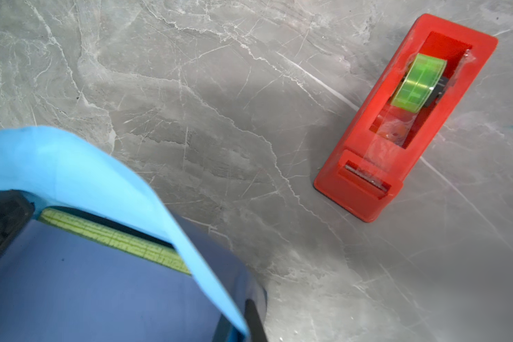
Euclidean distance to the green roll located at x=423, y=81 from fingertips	19.0 cm.
